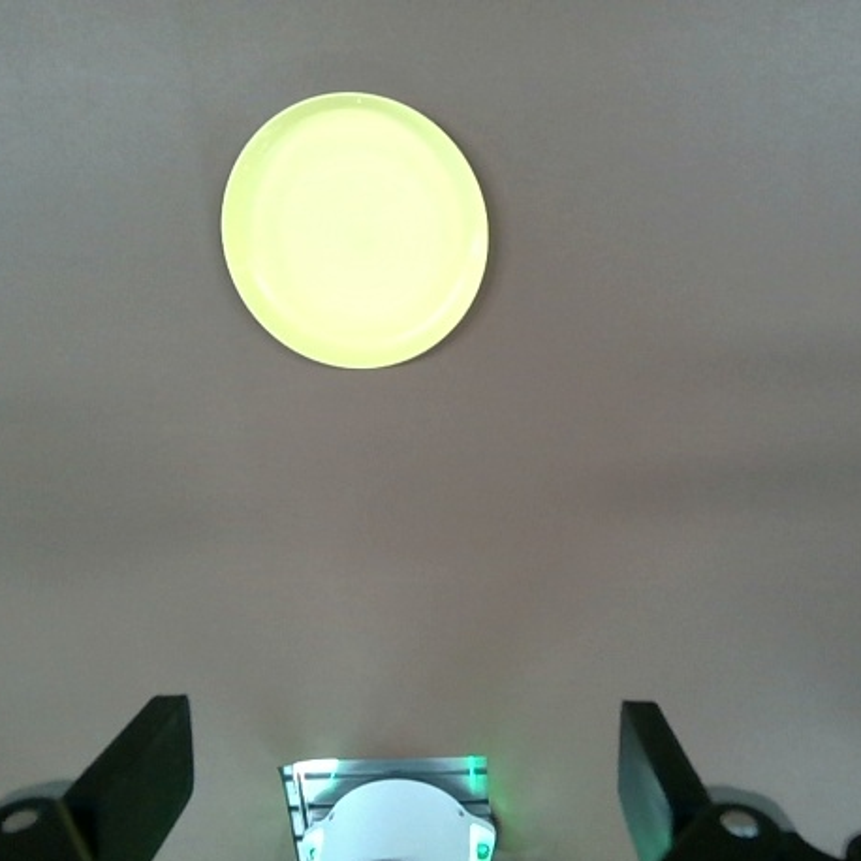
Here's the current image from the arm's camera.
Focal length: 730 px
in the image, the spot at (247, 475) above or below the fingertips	above
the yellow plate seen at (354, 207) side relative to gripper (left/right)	left
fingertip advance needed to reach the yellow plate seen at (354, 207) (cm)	37.2
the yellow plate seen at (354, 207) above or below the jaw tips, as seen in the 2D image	above
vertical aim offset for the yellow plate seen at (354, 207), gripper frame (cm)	19.1 up
